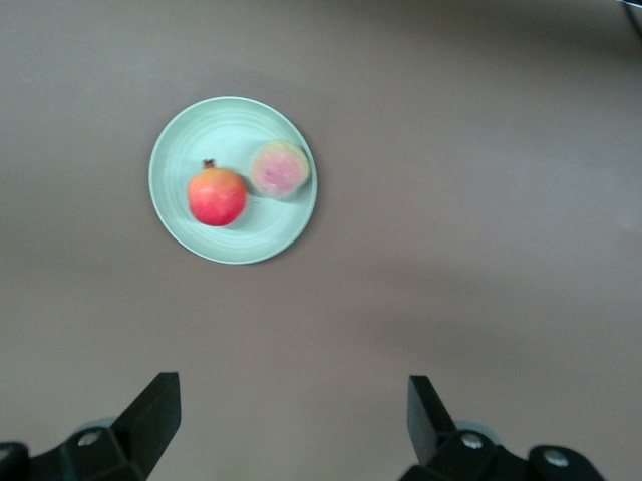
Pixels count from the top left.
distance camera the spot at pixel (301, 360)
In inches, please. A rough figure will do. Around 23 inches.
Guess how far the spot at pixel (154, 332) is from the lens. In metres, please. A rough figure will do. Around 0.59 metres.
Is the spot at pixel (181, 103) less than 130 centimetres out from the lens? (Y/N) Y.
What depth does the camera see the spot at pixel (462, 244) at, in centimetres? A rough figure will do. Around 56 centimetres.
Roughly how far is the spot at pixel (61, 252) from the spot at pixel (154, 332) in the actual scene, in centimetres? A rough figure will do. Around 18 centimetres.
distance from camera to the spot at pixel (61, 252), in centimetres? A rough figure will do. Around 57 centimetres.
